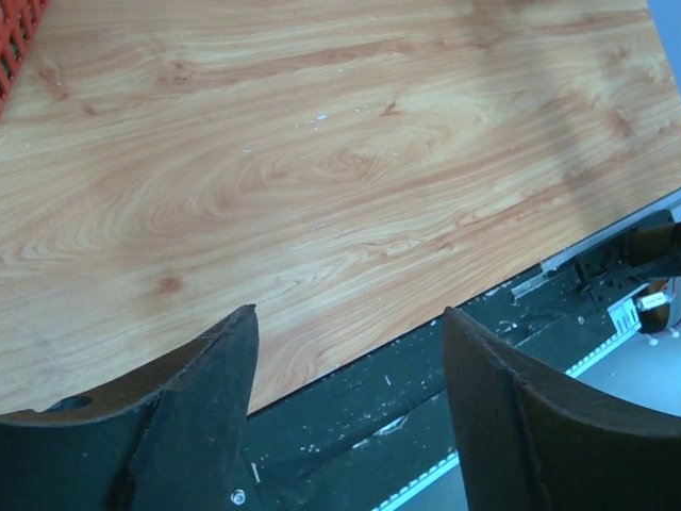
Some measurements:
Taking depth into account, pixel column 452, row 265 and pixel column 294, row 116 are 207 mm apart.
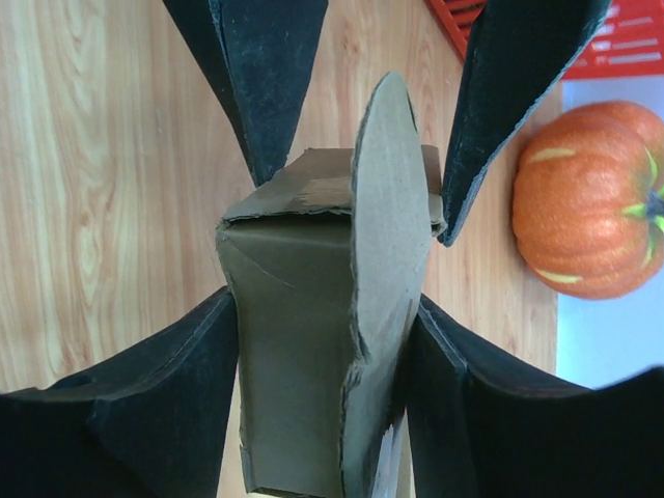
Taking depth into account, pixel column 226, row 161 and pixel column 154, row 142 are 46 mm apart.
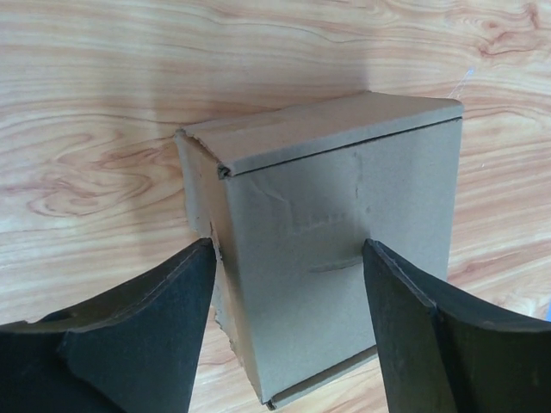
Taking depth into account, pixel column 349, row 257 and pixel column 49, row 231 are 122 mm apart.
